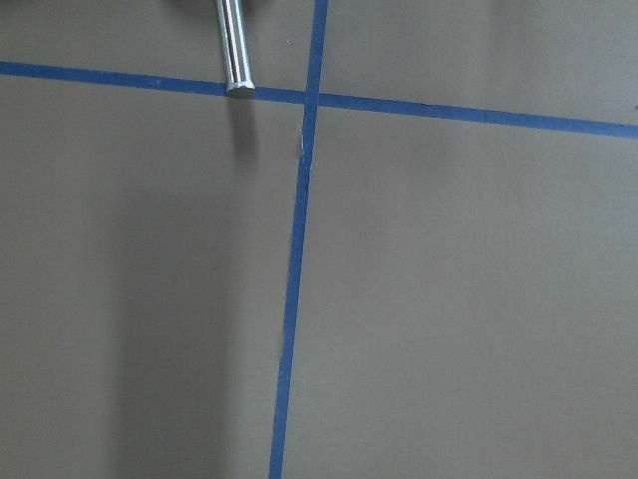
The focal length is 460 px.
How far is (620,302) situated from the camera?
369mm

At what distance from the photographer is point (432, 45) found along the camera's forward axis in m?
0.359

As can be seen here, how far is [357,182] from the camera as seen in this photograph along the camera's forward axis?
1.180 feet

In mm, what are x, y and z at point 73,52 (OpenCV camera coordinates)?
(-188, -141, 350)

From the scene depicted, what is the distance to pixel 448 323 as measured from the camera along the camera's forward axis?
36.4 cm

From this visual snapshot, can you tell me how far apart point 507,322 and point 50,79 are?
1.318ft

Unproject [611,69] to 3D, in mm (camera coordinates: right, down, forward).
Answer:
(231, -134, 365)

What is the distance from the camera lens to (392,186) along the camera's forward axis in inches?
14.19

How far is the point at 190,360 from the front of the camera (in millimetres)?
358

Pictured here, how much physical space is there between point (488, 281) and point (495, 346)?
52 mm

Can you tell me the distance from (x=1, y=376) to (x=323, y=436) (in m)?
0.253

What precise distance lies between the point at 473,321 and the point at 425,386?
64 millimetres

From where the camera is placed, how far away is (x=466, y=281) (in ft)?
1.194

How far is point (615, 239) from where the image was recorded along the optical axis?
0.367 meters

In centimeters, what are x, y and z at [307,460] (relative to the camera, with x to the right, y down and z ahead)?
(-1.0, 17.5, 36.3)

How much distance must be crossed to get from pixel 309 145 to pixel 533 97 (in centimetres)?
18.1

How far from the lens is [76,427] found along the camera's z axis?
14.01 inches

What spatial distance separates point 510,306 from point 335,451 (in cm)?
18.0
